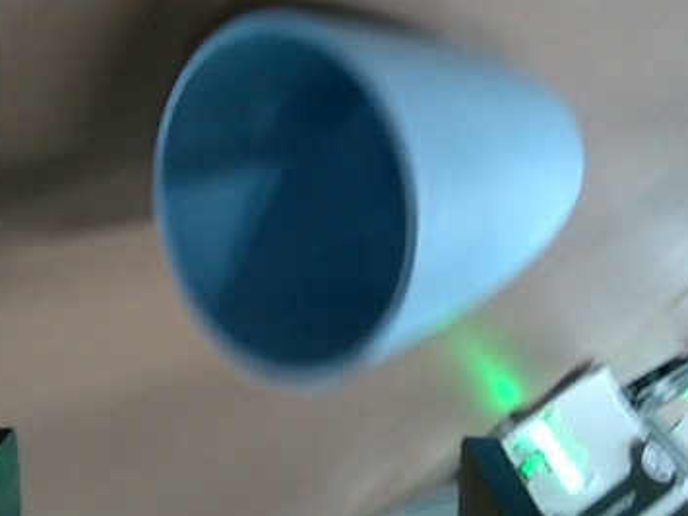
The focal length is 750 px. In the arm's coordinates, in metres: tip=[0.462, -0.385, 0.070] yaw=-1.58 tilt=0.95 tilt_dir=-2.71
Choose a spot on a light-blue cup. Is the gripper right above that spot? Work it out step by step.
Light-blue cup: pixel (355, 179)
Spot straight below the gripper: (100, 228)
Gap right in the image ≈ 0.072 m
Gap up in the image ≈ -0.006 m, ignoring height (the point only appears above the landing spot because of the viewpoint)
Image right, in the arm's axes = (cos(yaw), sin(yaw)) = (cos(-1.58), sin(-1.58)) = (-0.009, -1.000)
Image up, in the arm's axes = (-sin(yaw), cos(yaw)) = (1.000, -0.009)
Move = gap right · image right + gap up · image up = 0.072 · (-0.009, -1.000) + (-0.006) · (1.000, -0.009) = (-0.007, -0.072) m
Target = tip + move = (0.462, -0.385) + (-0.007, -0.072) = (0.455, -0.457) m
Distance to move = √((-0.007)² + (-0.072)²) = 0.072 m
Lined up (within 0.02 m)? 0.072 ≥ 0.02, so no
